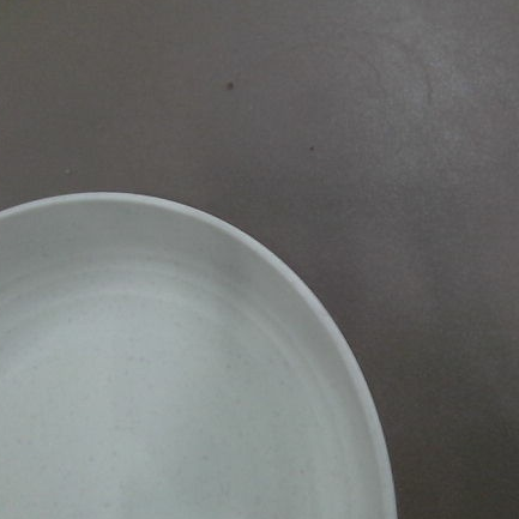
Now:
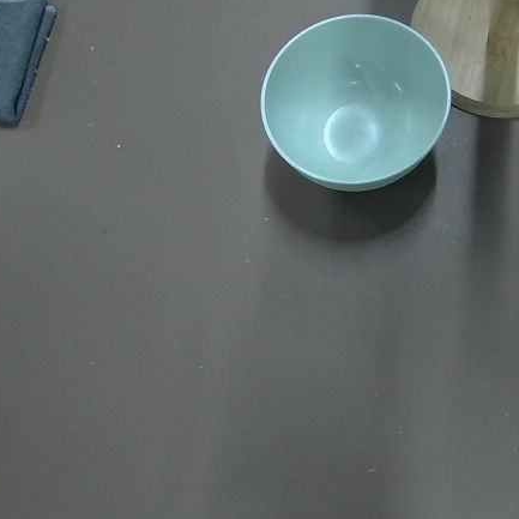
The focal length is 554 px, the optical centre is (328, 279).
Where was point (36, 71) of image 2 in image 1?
out of view
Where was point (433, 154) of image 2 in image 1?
out of view
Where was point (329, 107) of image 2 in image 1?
out of view
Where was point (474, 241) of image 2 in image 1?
out of view
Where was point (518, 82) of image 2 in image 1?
out of view
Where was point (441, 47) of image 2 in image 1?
out of view
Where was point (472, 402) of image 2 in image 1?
out of view
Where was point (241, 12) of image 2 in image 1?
out of view
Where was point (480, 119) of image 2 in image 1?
out of view
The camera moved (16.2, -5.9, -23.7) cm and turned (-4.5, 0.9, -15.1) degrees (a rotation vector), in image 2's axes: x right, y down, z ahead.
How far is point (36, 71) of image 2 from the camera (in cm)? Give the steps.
Same point in image 1: out of view, so can't triangulate
Depth ≈ 48.8 cm
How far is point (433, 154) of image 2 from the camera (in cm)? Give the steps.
Same point in image 1: out of view, so can't triangulate
Depth ≈ 43.4 cm
